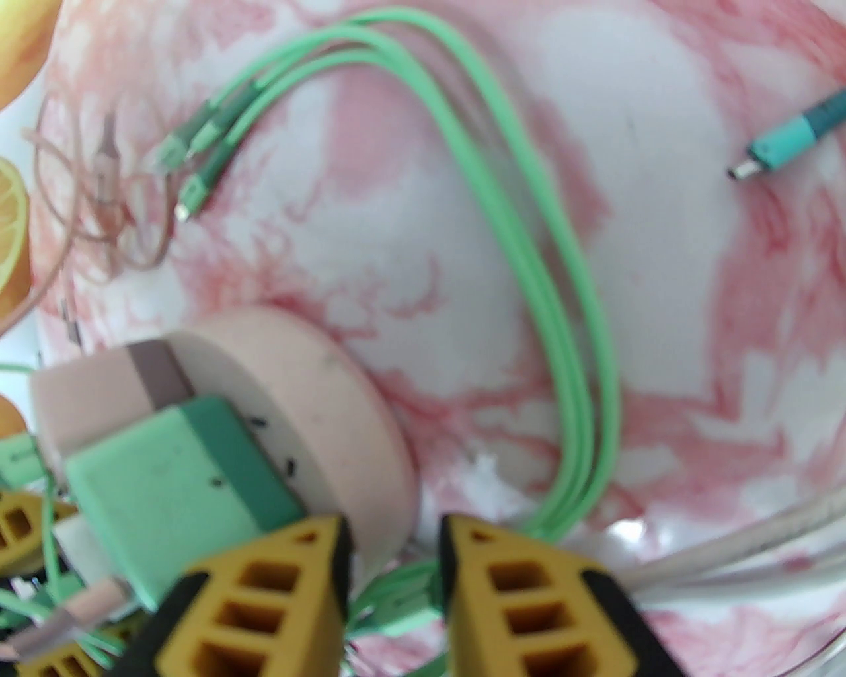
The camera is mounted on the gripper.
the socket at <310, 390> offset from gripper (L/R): 0.9 in to the left.
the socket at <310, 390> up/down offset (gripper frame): 1.0 in up.
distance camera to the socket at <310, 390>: 3.9 in.
